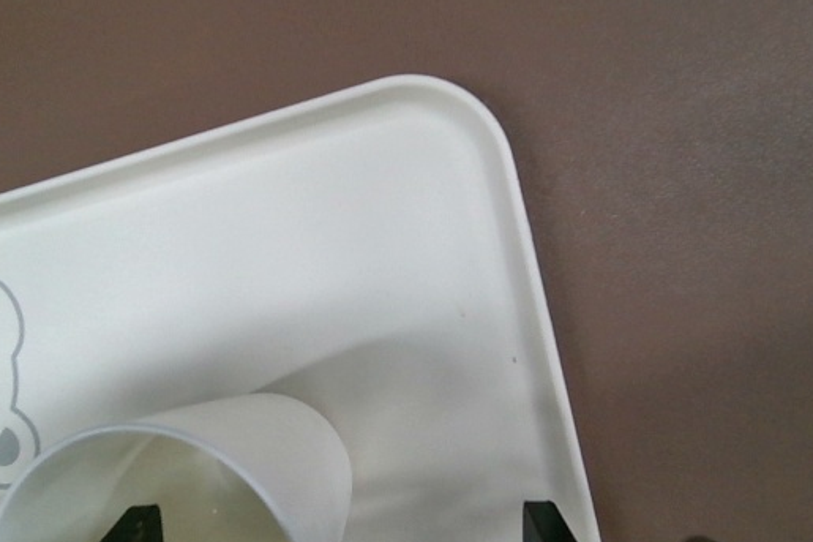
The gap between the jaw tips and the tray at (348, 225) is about 8.9 centimeters.
